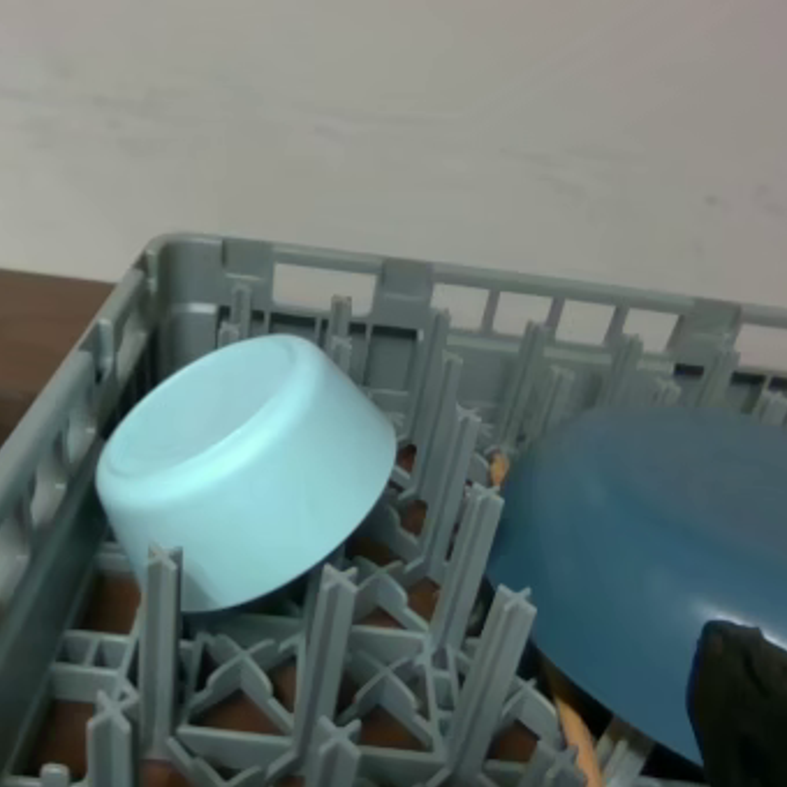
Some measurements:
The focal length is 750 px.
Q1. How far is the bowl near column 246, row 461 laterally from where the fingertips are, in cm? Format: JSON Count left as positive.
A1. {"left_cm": 2.0}

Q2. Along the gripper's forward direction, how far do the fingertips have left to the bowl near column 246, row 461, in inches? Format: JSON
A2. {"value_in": 5.5}

